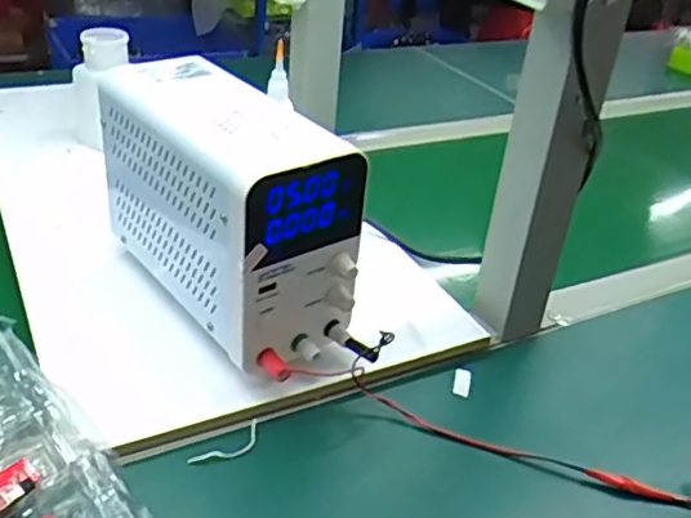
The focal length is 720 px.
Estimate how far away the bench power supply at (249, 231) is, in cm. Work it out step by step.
Edge pixels: (233, 75), (233, 363)
True size ≈ 19.7 cm
Size in pixels = 363 - 75 = 288 px
Distance from the camera = focal length * true size / size in pixels = 720 * 19.7 / 288 = 49.2 cm
